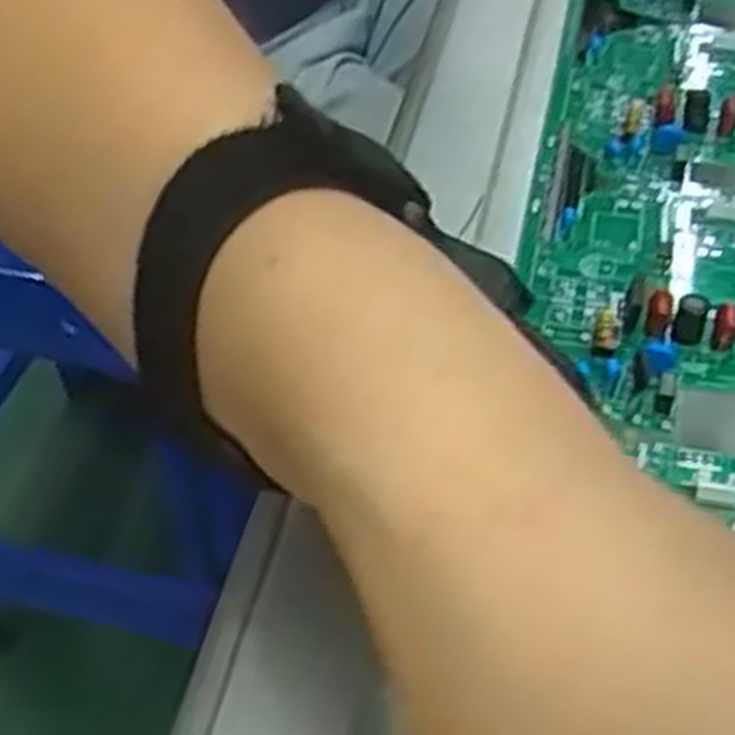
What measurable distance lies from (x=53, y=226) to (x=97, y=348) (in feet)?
1.83

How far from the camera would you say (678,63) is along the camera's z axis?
0.41 m

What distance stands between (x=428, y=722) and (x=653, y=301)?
19.0cm

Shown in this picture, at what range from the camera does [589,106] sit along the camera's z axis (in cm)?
39.6

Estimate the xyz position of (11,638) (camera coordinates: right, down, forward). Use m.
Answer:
(-0.334, 0.254, 1.099)

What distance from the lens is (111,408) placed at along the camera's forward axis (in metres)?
1.28

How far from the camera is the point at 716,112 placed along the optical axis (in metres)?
0.38

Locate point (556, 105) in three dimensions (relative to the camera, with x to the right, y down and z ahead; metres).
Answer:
(0.066, -0.092, 0.402)

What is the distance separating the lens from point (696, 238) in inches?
13.50

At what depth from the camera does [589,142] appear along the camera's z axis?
15.02 inches

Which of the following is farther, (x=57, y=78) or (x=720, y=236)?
(x=720, y=236)

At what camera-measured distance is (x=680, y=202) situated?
35.4 centimetres

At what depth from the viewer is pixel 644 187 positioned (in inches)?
14.15

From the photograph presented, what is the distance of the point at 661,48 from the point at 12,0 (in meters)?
0.26

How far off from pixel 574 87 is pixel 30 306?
47.7 cm

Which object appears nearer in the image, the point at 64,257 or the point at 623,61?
the point at 64,257

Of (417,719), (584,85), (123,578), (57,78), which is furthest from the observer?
(123,578)

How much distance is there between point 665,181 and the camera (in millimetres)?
361

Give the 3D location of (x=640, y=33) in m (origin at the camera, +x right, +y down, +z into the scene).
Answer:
(0.102, -0.125, 0.429)

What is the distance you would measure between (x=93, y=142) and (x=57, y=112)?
1.4 centimetres

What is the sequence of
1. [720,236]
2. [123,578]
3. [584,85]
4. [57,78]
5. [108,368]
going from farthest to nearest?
[123,578] → [108,368] → [584,85] → [720,236] → [57,78]

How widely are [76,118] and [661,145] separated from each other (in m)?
0.21

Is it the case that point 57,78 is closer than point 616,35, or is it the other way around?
point 57,78
